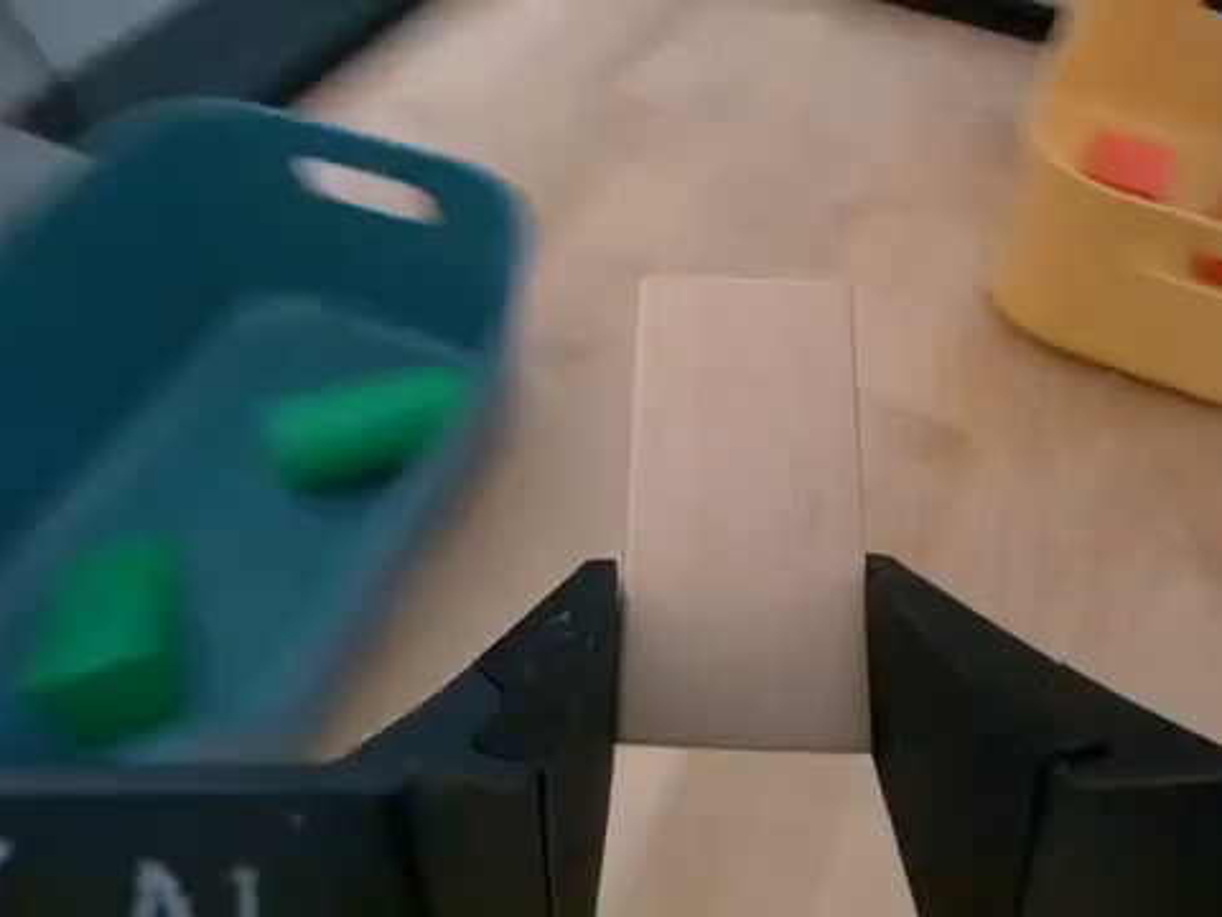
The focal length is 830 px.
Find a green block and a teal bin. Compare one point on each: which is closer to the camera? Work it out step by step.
Green block: at (105, 666), depth ≈ 21.4 cm
Teal bin: at (197, 291), depth ≈ 29.0 cm
Depths: 21.4 < 29.0
Answer: green block
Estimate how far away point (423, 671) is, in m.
0.240
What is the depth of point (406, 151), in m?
0.251
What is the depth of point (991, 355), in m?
0.317
